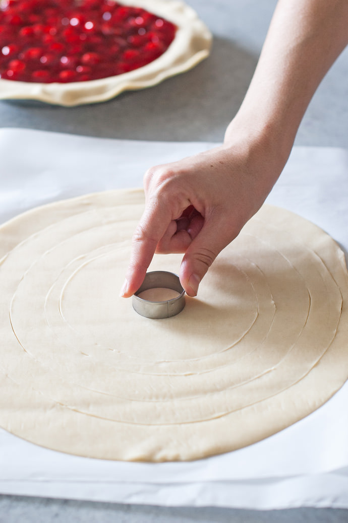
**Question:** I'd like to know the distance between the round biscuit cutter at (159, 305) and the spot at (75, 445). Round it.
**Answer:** 0.13 metres.

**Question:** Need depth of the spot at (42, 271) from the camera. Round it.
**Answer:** 0.68 metres.

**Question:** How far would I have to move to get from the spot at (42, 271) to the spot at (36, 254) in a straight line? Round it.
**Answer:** 0.03 metres.

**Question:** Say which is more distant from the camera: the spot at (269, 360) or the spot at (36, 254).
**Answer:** The spot at (36, 254).

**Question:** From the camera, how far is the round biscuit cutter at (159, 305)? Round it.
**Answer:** 0.62 metres.

